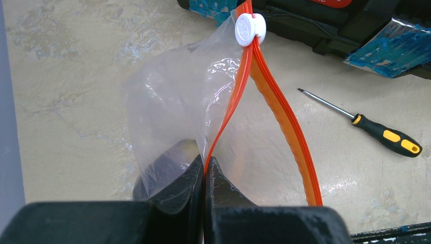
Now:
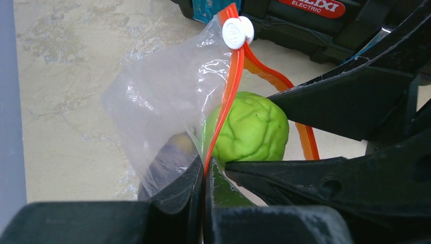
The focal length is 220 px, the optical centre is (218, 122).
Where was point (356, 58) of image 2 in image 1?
moved
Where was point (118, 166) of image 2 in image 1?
[116, 164]
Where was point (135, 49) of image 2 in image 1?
[130, 42]
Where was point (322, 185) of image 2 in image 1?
moved
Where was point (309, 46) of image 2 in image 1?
[312, 37]
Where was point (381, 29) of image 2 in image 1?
[391, 19]
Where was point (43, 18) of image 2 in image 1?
[33, 10]
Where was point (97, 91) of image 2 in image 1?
[92, 87]
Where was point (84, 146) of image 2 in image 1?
[80, 144]
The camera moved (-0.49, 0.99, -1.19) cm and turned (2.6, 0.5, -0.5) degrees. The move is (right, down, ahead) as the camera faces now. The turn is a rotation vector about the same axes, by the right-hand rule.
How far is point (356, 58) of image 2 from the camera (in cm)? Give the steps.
In image 1: it moved, so can't triangulate
Estimated depth: about 12.6 cm
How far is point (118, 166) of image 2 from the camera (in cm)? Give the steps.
In image 1: (116, 164)
Lens distortion: small
Corrected for the turn = (116, 164) rotated by (-2.6, -0.5, 0.5) degrees = (112, 174)
Disparity in y = 174 - 166 = 8 px, too small to triangulate
Estimated depth: about 36.7 cm
